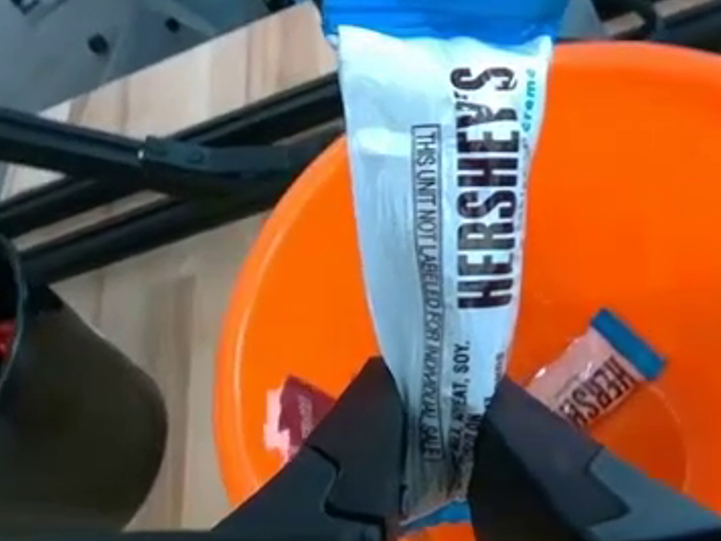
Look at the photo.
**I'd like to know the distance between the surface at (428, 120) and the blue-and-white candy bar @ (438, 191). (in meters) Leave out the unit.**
0.008

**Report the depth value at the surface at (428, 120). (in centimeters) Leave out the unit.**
7.8

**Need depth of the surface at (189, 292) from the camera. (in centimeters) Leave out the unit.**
39.3

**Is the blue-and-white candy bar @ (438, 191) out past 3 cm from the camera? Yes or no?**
Yes

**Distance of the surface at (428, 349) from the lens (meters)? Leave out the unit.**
0.086

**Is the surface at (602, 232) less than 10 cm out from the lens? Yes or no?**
No

